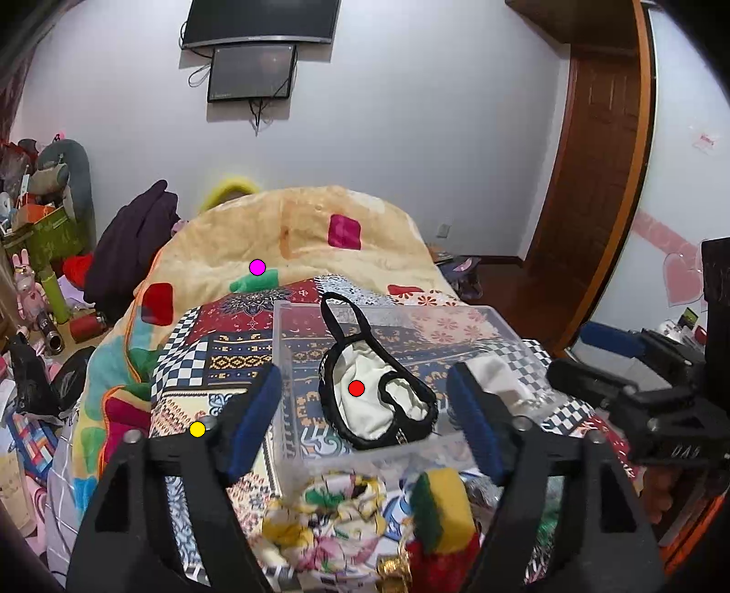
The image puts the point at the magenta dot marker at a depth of 0.565 metres.
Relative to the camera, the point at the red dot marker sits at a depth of 0.258 metres.
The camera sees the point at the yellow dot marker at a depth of 0.066 metres.
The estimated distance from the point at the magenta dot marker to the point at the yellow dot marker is 0.539 metres.
